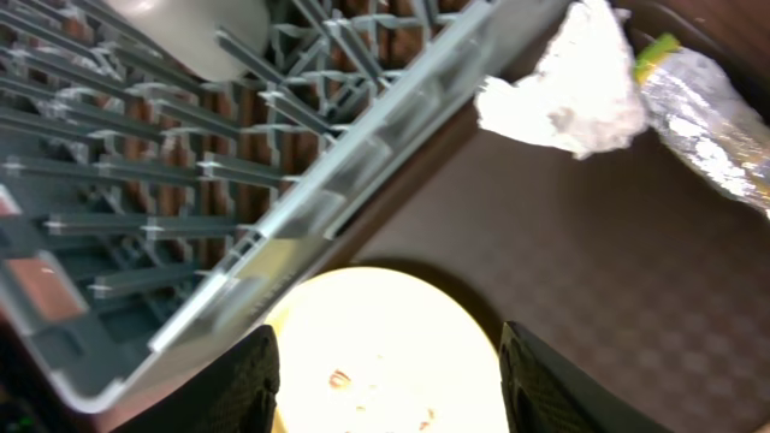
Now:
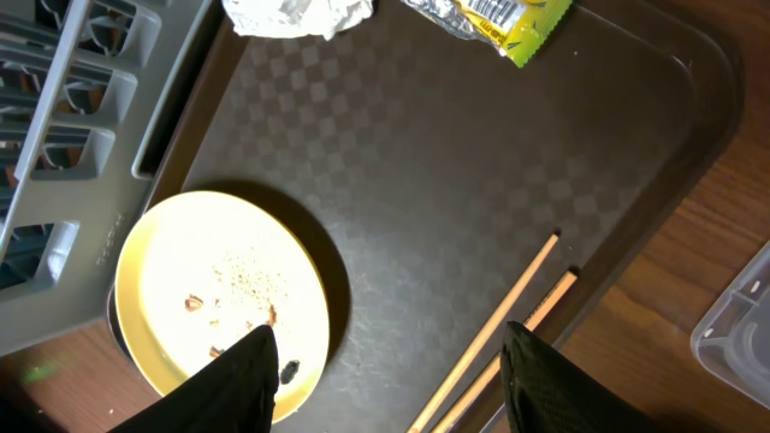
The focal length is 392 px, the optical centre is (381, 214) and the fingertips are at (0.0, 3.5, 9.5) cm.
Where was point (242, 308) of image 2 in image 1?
[399, 402]
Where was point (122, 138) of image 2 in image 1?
[344, 203]
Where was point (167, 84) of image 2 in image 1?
[399, 159]
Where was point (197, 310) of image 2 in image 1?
[341, 389]
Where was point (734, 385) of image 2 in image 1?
out of view
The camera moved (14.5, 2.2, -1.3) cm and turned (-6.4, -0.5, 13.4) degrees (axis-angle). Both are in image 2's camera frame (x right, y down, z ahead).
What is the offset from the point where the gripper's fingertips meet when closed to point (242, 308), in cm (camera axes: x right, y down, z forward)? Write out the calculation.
Same point in image 1: (399, 402)
Lens distortion: small
Corrected for the turn = (399, 402) rotated by (6.4, 0.5, -13.4) degrees = (438, 342)
Shift in x = 438 - 242 = 196 px
Pixels from centre = 438 - 381 = 57 px
Depth = (focal length · move right - pixels from centre · move ahead) / shift = (392 · 14.5 - 57 · (-1.3)) / 196 = (5684 - (-74.1)) / 196 = 5758.1 / 196 = 29.4 cm
Right of the camera = (x - centre x) · depth / focal length = (242 - 381) · 29.4 / 392 = -10.4 cm
Down from the camera = (y - centre y) · depth / focal length = (308 - 214) · 29.4 / 392 = 7.0 cm
Offset = (right, down, depth) - fingertips = (-10.4, 7.0, 29.4) - (0.0, 3.5, 9.5) = (-10.4, 3.5, 19.9) cm
Between the fingers? no
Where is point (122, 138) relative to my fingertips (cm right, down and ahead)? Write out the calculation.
Same point in image 1: (344, 203)
Lens distortion: small
Corrected for the turn = (344, 203) rotated by (6.4, 0.5, -13.4) degrees = (340, 168)
Shift in x = 340 - 122 = 218 px
Pixels from centre = 340 - 381 = -41 px
Depth = (focal length · move right - pixels from centre · move ahead) / shift = (392 · 14.5 - (-41) · (-1.3)) / 218 = (5684 - 53.3) / 218 = 5630.7 / 218 = 25.8 cm
Right of the camera ≈ -17.3 cm
Down from the camera ≈ -5.1 cm
Offset = (right, down, depth) - fingertips = (-17.3, -5.1, 25.8) - (0.0, 3.5, 9.5) = (-17.3, -8.6, 16.3) cm
Between the fingers? no
